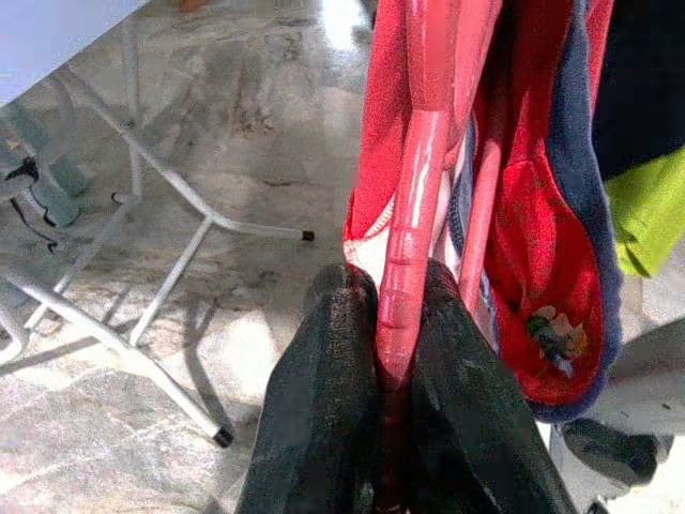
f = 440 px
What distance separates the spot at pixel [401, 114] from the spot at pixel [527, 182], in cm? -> 7.9 cm
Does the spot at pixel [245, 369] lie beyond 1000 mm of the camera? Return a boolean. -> false
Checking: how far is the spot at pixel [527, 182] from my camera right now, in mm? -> 136 mm
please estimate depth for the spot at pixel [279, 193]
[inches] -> 46.2 in
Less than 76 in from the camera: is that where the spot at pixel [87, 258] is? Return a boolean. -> true
